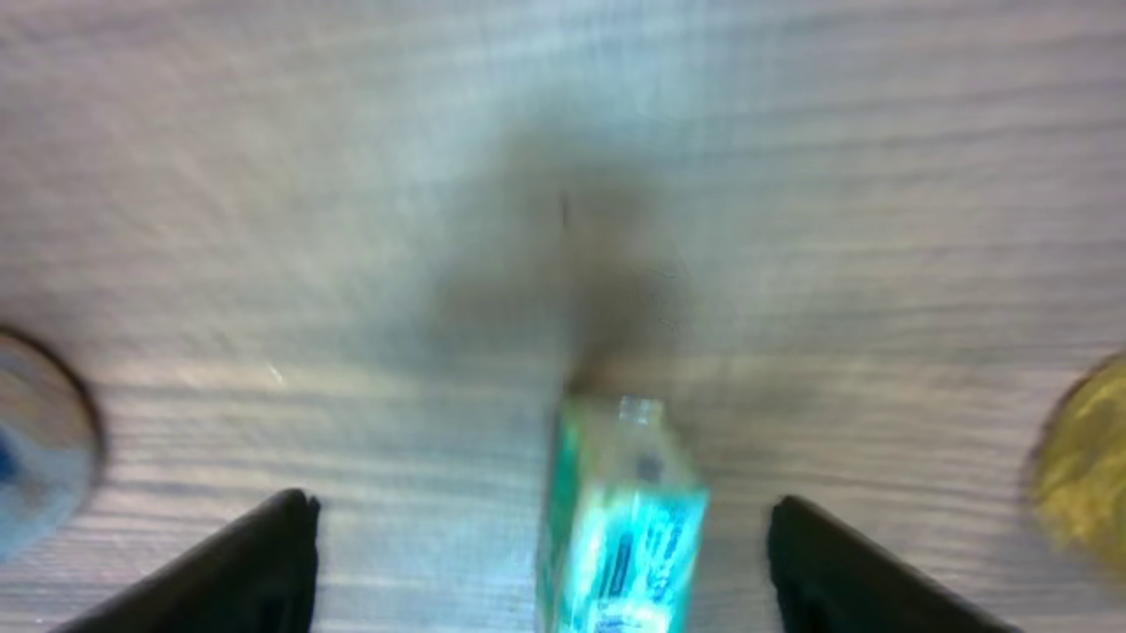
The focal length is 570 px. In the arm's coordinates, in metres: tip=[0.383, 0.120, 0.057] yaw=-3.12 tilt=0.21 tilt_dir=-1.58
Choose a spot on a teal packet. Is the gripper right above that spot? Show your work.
Teal packet: pixel (627, 502)
Going straight down, the gripper lands at: (557, 390)
Gap right in the image ≈ 0.013 m
Gap up in the image ≈ -0.003 m
Image right, in the arm's axes = (cos(yaw), sin(yaw)) = (cos(-3.12), sin(-3.12)) = (-1.000, -0.022)
Image up, in the arm's axes = (-sin(yaw), cos(yaw)) = (0.022, -1.000)
Move = gap right × image right + gap up × image up = 0.013 × (-1.000, -0.022) + (-0.003) × (0.022, -1.000) = (-0.013, 0.003) m
Target = tip + move = (0.383, 0.120) + (-0.013, 0.003) = (0.370, 0.123) m
Length of the move = √((-0.013)² + 0.003²) = 0.013 m
Lined up (within 0.02 m)? 0.013 < 0.02, so yes
